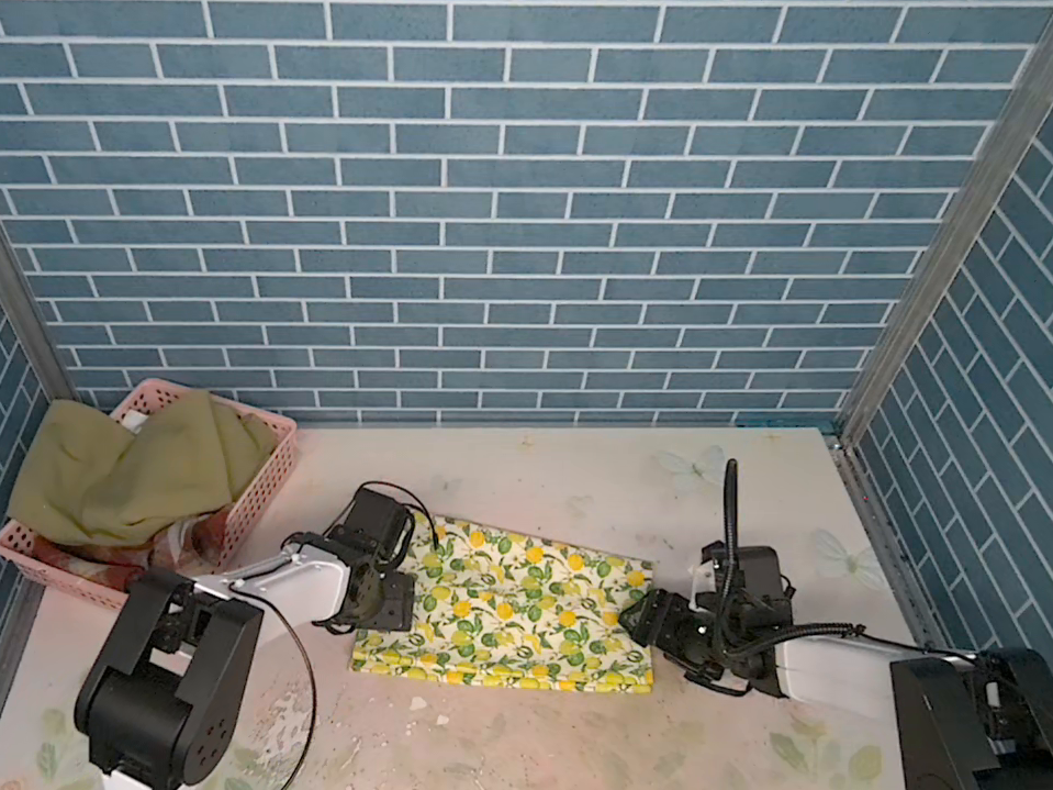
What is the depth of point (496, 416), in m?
1.272
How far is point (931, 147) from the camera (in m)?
0.948
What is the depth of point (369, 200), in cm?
99.0
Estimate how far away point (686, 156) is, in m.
0.951
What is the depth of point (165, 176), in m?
0.964
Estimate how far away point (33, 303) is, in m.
1.095
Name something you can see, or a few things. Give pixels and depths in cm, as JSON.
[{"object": "red patterned skirt", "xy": [190, 545], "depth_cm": 94.6}, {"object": "pink perforated plastic basket", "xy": [10, 543], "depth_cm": 102.2}, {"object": "olive green skirt", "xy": [81, 475], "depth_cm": 108.8}]
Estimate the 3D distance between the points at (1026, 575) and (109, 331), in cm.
120.1
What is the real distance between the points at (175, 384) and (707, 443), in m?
0.808
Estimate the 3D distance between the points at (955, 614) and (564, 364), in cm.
61.0
